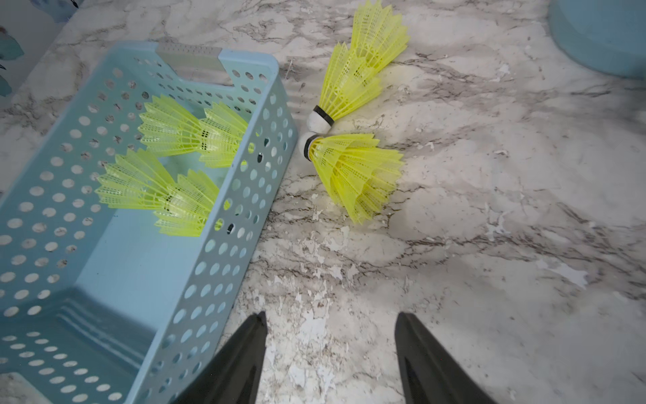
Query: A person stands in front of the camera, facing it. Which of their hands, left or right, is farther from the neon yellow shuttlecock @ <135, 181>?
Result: left
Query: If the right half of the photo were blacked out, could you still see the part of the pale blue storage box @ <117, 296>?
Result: yes
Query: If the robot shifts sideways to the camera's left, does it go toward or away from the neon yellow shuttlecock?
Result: toward
